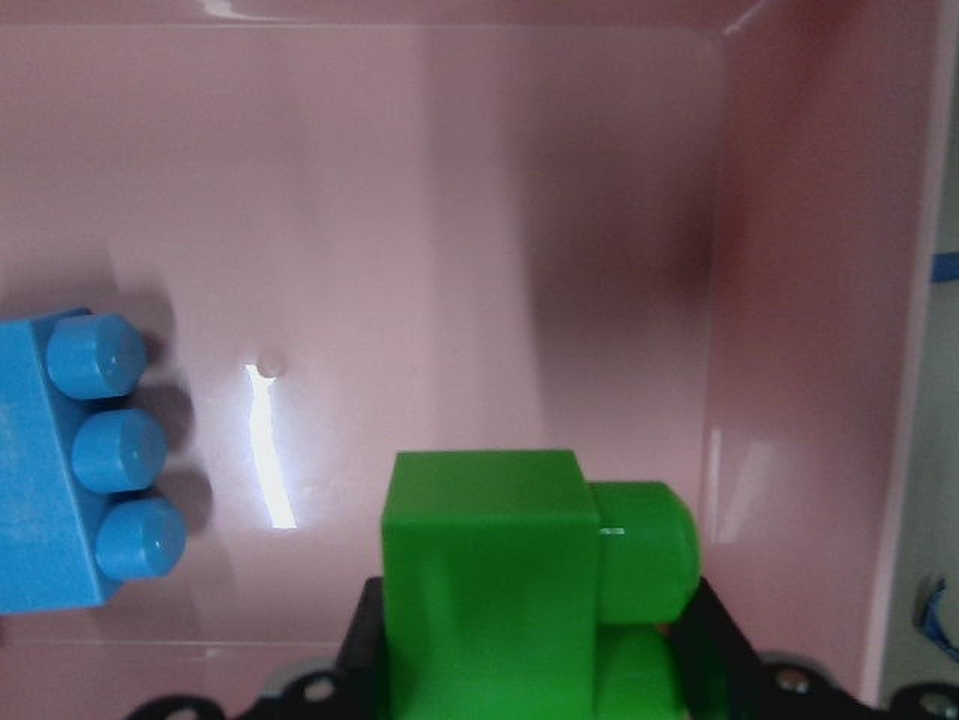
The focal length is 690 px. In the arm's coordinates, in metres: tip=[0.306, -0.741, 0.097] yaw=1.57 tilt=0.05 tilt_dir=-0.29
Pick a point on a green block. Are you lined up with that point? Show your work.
Green block: pixel (490, 533)
Spot straight below the gripper: (535, 616)
Gap right in the image ≈ -0.009 m
Gap up in the image ≈ 0.035 m
Image right, in the arm's axes = (cos(yaw), sin(yaw)) = (cos(1.57), sin(1.57)) = (0.001, 1.000)
Image up, in the arm's axes = (-sin(yaw), cos(yaw)) = (-1.000, 0.001)
Move = gap right × image right + gap up × image up = -0.009 × (0.001, 1.000) + 0.035 × (-1.000, 0.001) = (-0.035, -0.009) m
Goal = tip + move = (0.306, -0.741) + (-0.035, -0.009) = (0.271, -0.750) m
Distance to move = √((-0.035)² + (-0.009)²) = 0.036 m
Lined up (within 0.02 m)? 0.036 ≥ 0.02, so no
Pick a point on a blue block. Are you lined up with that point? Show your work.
Blue block: pixel (75, 536)
Spot straight below the gripper: (535, 616)
Gap right in the image ≈ -0.139 m
Gap up in the image ≈ 0.000 m
Image right, in the arm's axes = (cos(yaw), sin(yaw)) = (cos(1.57), sin(1.57)) = (0.001, 1.000)
Image up, in the arm's axes = (-sin(yaw), cos(yaw)) = (-1.000, 0.001)
Move = gap right × image right + gap up × image up = -0.139 × (0.001, 1.000) + 0.000 × (-1.000, 0.001) = (0.000, -0.139) m
Goal = tip + move = (0.306, -0.741) + (0.000, -0.139) = (0.306, -0.880) m
Distance to move = √(0.000² + (-0.139)²) = 0.139 m
Lined up (within 0.02 m)? 0.139 ≥ 0.02, so no
